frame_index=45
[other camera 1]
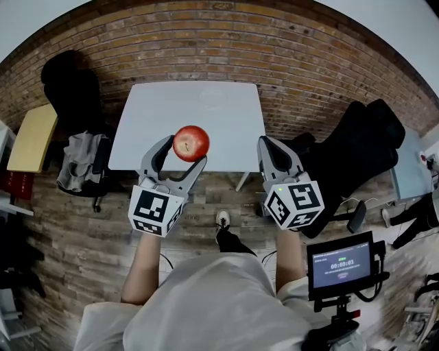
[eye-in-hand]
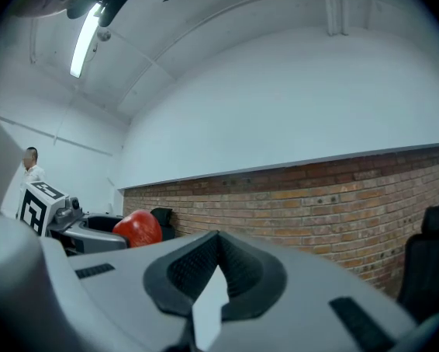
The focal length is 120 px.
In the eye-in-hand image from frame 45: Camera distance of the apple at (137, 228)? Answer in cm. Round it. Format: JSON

{"estimate_cm": 15}

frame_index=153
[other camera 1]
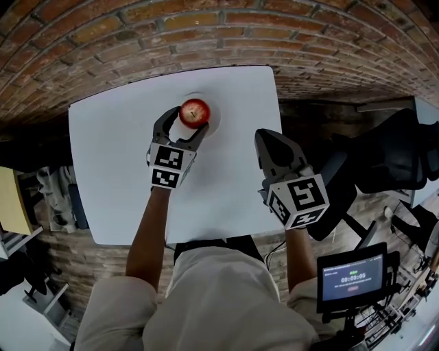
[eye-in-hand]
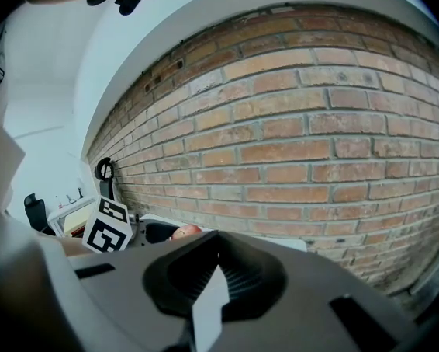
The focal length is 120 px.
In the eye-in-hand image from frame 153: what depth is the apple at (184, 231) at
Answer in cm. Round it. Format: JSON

{"estimate_cm": 23}

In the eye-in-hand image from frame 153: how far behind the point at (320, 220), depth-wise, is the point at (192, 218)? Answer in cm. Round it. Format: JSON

{"estimate_cm": 22}

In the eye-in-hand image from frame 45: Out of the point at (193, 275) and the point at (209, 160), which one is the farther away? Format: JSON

{"estimate": "point at (209, 160)"}

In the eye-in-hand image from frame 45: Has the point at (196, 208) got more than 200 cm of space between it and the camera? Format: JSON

{"estimate": false}

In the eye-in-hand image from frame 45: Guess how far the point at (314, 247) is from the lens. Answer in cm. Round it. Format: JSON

{"estimate_cm": 49}

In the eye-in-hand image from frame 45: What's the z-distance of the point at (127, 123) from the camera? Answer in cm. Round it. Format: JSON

{"estimate_cm": 207}

